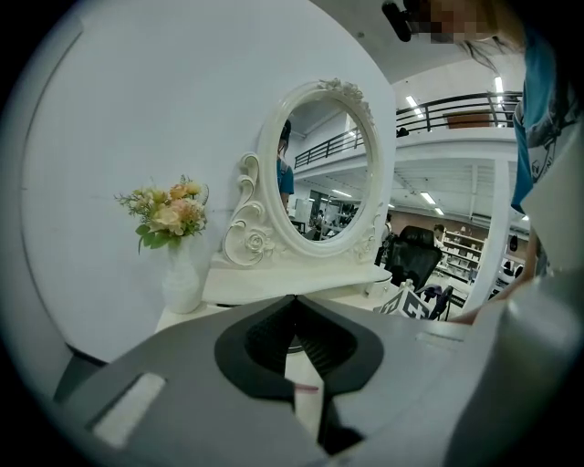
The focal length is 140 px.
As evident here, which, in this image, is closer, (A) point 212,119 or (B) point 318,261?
(A) point 212,119

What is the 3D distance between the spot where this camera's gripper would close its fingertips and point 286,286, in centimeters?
26.1

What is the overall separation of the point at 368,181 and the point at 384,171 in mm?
95

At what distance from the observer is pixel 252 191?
1.146 feet

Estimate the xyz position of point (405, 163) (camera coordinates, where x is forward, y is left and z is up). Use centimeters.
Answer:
(209.5, -218.7, 132.1)

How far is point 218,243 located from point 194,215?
149 mm

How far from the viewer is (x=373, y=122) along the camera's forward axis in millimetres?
453

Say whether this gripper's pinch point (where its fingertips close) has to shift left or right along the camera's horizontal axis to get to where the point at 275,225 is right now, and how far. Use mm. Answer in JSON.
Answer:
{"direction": "left", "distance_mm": 62}

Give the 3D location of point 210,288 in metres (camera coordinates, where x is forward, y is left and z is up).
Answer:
(0.273, 0.192, -0.133)

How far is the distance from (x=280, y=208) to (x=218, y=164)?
0.698 ft

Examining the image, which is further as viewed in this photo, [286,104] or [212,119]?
[286,104]

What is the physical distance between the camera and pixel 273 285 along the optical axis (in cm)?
34.6

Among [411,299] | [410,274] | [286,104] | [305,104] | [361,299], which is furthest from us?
[410,274]

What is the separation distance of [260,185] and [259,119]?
0.670ft

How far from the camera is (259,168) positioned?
0.337 metres

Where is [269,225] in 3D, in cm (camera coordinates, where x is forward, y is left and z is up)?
(39.4, 7.0, 1.5)

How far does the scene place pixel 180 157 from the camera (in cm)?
27.6

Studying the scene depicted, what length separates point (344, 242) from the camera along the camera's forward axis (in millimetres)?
538

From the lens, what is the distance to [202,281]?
317 mm

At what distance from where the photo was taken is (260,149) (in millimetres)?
333

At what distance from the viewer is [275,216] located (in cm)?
38.4

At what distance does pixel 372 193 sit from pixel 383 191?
107 millimetres

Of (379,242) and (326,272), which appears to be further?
(379,242)

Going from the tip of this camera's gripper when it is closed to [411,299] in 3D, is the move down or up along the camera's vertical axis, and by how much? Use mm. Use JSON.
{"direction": "down", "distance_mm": 50}

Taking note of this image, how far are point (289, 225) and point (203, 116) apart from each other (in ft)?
1.329

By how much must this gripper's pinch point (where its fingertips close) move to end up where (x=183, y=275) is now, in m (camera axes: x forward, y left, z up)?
(0.147, 0.260, -0.048)

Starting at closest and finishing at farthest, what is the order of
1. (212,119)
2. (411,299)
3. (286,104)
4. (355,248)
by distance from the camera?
(411,299) → (212,119) → (286,104) → (355,248)
